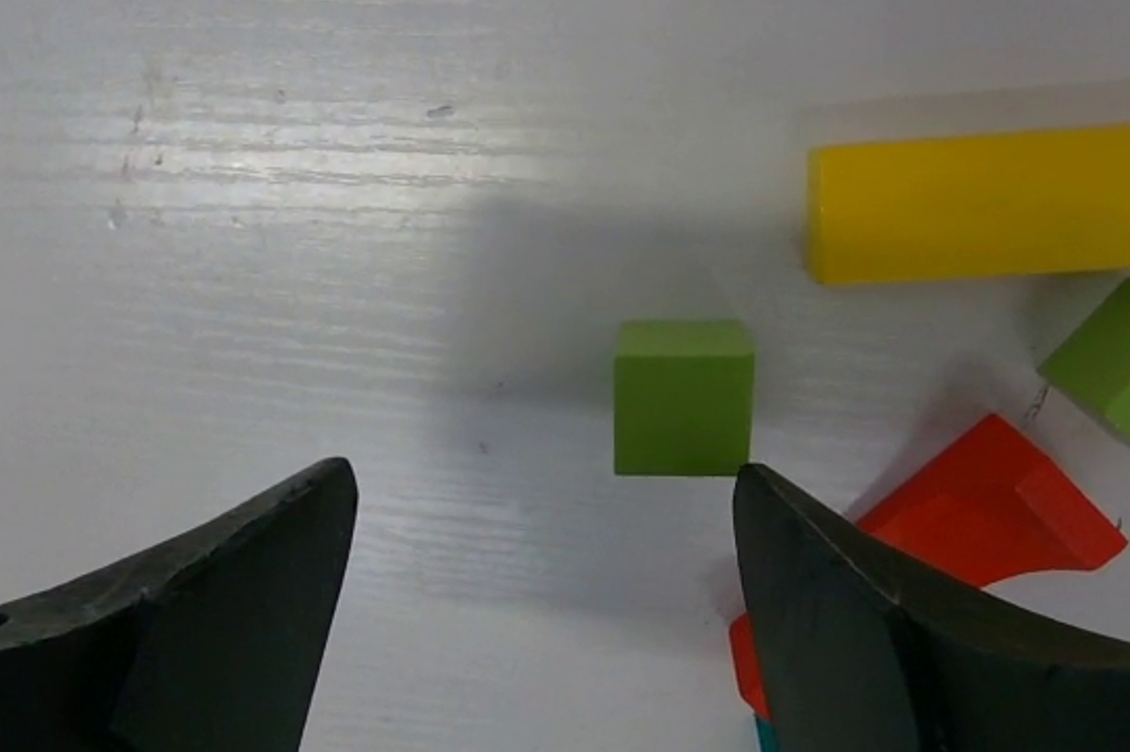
Input: How wide do my fingers need to spread to hold the green cube at (x=681, y=370)?
Output: about 25 mm
Input: How far does the camera sit from the green cube at (x=681, y=370)?
Output: about 149 mm
Input: How far is the yellow bar from where the picture was taken?
Output: about 146 mm
